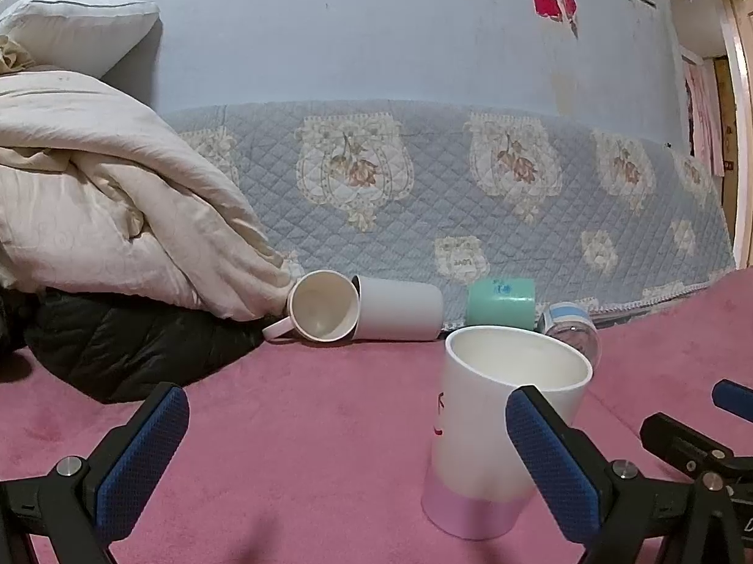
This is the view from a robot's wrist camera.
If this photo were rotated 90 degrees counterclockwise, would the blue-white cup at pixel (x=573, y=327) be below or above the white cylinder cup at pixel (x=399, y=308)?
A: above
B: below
A
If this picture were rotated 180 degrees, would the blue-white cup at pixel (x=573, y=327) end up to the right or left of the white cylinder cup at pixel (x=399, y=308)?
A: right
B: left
B
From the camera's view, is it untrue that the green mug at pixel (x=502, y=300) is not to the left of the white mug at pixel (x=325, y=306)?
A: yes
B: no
B
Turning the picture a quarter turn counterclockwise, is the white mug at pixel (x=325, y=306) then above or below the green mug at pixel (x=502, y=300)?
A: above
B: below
B
